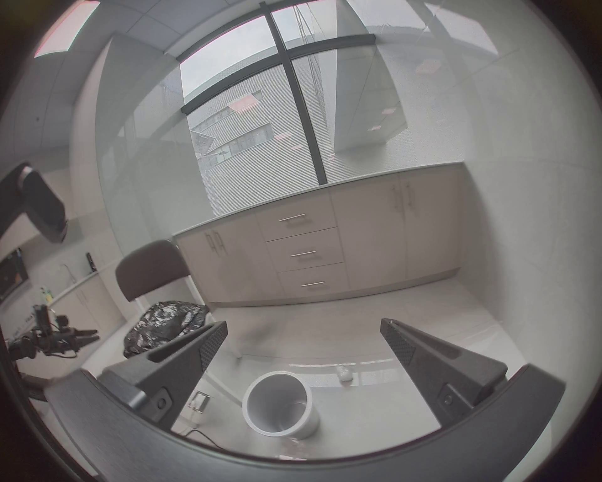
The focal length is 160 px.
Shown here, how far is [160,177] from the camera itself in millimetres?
1015

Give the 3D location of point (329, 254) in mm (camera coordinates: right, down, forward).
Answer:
(167, 74, 943)

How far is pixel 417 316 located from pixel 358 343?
1.242 feet

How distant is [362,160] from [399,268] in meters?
0.853

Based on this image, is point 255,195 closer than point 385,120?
No

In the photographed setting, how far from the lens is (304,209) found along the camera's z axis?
34.31 inches

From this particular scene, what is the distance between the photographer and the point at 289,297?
1.124 m

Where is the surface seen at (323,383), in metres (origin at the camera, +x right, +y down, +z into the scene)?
(0.102, 0.653, 0.593)

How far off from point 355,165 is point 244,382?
1.617m

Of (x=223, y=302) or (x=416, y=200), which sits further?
(x=223, y=302)

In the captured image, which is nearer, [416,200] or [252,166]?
[416,200]

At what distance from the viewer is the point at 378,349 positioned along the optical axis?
670 mm

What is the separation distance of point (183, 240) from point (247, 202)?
2.178 ft

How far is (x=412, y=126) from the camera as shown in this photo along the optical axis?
3.169ft

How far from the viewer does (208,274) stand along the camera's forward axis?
1.196 meters

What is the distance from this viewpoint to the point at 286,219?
2.985 feet

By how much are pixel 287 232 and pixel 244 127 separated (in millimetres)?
1069

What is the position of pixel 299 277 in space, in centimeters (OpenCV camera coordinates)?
(-1.1, 23.4, 104.1)

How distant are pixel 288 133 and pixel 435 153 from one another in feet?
3.645

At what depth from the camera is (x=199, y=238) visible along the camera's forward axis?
3.550 feet

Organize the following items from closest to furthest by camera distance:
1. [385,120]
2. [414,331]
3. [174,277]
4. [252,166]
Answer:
[414,331], [174,277], [385,120], [252,166]

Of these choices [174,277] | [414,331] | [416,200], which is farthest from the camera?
[416,200]

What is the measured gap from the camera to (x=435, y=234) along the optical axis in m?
0.775
